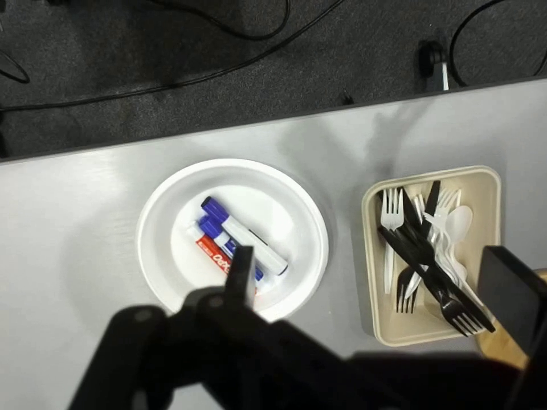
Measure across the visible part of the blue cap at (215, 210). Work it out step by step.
Physical size ≈ 3.4 cm
Edges: (204, 199), (225, 220)
Size in pixels = sqrt((225 - 204)^2 + (220 - 199)^2) = 30 px
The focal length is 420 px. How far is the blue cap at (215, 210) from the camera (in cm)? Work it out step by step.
Depth = focal length * physical size / size in pixels = 420 * 3.4 / 30 = 47.6 cm
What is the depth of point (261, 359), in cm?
8.8
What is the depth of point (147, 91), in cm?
115.0
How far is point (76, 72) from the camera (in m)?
1.129
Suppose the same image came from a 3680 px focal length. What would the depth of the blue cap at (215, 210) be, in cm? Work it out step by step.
Depth = focal length * physical size / size in pixels = 3680 * 3.4 / 30 = 417.1 cm
